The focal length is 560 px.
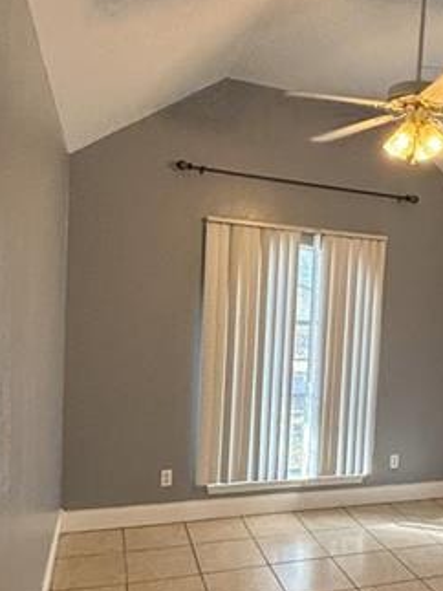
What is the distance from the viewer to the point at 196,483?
12.2 feet

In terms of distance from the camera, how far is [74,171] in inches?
141

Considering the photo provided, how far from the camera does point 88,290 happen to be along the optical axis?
3.62 m

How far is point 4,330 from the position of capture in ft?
5.20

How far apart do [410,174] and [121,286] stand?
220 centimetres

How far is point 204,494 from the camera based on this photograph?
3.75 meters

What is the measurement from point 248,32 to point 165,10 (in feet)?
2.89

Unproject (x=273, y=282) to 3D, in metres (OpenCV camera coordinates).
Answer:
(0.38, -0.07, 3.77)

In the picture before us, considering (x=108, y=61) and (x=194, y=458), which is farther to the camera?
(x=194, y=458)

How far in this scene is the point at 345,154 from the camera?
392cm

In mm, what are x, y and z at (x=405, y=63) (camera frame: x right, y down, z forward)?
(1066, -1309, 3135)

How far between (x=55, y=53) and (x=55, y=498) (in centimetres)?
221

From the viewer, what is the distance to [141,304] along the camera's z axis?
3694 mm

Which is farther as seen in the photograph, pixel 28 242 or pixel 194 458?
pixel 194 458

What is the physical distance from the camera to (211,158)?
147 inches

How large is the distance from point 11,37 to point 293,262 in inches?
96.5

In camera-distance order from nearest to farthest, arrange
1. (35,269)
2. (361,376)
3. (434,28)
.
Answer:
(35,269), (434,28), (361,376)

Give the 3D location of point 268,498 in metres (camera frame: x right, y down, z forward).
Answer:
(0.35, 1.44, 3.83)

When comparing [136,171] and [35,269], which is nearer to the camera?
[35,269]

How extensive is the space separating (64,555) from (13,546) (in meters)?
1.70

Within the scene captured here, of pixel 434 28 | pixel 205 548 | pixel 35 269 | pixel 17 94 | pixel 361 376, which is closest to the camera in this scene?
pixel 17 94

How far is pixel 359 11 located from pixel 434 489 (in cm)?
340

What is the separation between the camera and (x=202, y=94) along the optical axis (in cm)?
373
